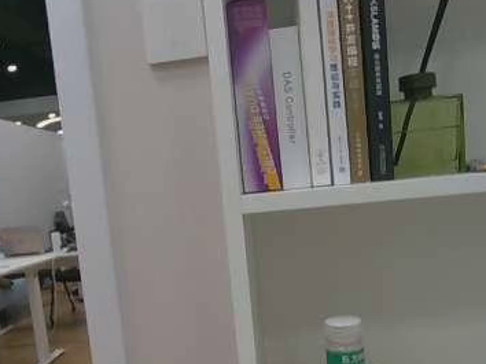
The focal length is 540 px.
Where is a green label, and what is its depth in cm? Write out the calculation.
Position in the image: (345, 363)
Opposite edges: (327, 363), (364, 363)
Size in pixels = 364 - 327 = 37 px
Actual size ≈ 3.9 cm
Distance from the camera = focal length · actual size / size in pixels = 540 · 3.9 / 37 = 56.9 cm
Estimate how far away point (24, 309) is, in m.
5.227
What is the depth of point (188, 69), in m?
0.763
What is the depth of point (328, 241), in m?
0.770
